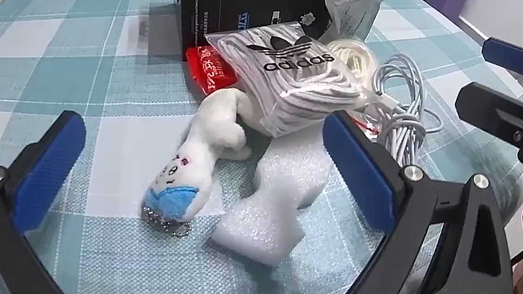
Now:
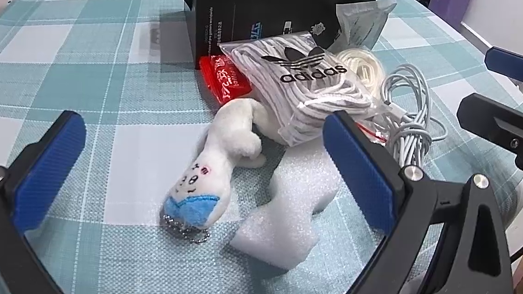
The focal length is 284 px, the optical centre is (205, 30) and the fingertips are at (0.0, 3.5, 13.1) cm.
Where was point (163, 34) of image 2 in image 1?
[152, 27]
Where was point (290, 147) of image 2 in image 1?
[275, 138]
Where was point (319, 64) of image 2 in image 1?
[305, 53]
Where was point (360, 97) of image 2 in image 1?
[348, 86]
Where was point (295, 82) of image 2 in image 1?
[279, 70]
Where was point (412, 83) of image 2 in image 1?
[406, 74]
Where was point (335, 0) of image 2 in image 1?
out of view
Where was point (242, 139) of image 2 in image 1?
[224, 130]
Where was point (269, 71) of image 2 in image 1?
[254, 60]
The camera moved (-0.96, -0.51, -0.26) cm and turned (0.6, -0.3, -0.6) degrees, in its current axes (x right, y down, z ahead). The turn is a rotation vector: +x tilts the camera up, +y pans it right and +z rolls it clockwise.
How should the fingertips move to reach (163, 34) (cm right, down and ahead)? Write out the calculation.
Match in image 1: (152, 27)
Lens distortion: small
Without the rotation = (152, 27) rotated by (-0.6, 0.3, 0.6) degrees = (154, 29)
Shift in x = 154 - 163 = -9 px, too small to triangulate
Estimated depth ~ 29.7 cm
Right of the camera = (x - centre x) * depth / focal length = (163 - 205) * 29.7 / 284 = -4.4 cm
Down from the camera = (y - centre y) * depth / focal length = (34 - 30) * 29.7 / 284 = 0.4 cm
From the fingertips = (right, down, depth) - fingertips = (-4.4, 0.4, 29.7) - (0.0, 3.5, 13.1) = (-4.4, -3.1, 16.6) cm
Between the fingers? no
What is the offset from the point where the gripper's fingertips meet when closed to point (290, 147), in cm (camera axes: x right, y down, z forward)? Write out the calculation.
Match in image 1: (275, 138)
Lens distortion: too large to triangulate
Estimated depth ~ 14.9 cm
Right of the camera ~ 4.9 cm
Down from the camera ~ 6.8 cm
From the fingertips = (right, down, depth) - fingertips = (4.9, 6.8, 14.9) - (0.0, 3.5, 13.1) = (4.9, 3.3, 1.8) cm
Between the fingers? no
